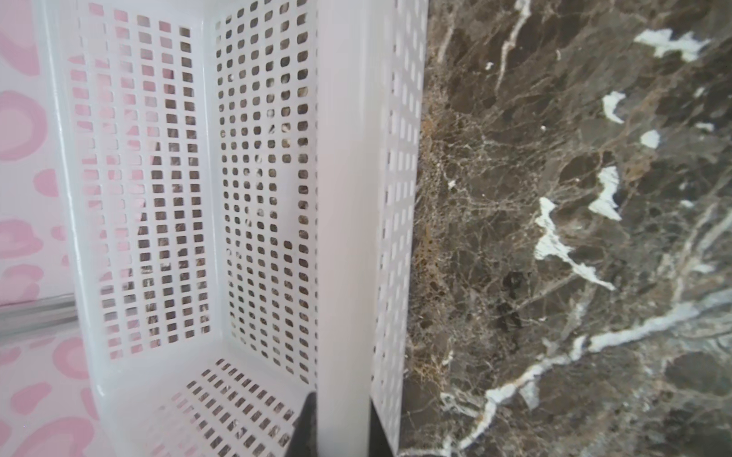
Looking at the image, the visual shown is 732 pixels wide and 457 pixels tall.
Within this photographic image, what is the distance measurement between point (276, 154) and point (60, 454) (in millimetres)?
397

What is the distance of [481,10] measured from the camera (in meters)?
0.164

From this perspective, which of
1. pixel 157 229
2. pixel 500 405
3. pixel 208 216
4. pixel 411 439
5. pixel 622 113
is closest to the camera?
pixel 622 113

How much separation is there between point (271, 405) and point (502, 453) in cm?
15.2

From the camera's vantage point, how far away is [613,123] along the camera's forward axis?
0.140 m

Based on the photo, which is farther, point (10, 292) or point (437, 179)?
point (10, 292)

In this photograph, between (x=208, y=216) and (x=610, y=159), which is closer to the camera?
(x=610, y=159)

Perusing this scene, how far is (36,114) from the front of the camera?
0.287 m

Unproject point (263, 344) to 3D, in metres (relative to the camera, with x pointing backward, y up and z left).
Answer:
(-0.253, -0.094, 0.090)

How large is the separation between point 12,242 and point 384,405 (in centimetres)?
46.6

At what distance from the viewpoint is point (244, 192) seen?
9.59 inches

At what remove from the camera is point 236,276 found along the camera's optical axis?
0.267 meters

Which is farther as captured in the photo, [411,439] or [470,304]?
[411,439]

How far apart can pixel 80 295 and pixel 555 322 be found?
0.309m

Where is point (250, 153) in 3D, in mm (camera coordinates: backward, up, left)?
(-231, 55, 91)

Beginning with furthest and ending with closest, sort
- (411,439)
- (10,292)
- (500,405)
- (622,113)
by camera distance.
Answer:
(10,292) → (411,439) → (500,405) → (622,113)

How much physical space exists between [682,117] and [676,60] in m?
0.021

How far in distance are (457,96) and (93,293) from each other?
28.7cm

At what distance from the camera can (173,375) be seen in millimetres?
251

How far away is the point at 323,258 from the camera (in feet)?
0.201

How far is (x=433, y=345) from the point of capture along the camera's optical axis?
184 millimetres

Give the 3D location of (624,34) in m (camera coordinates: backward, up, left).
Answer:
(-0.138, 0.074, -0.105)

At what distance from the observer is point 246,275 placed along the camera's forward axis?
257mm
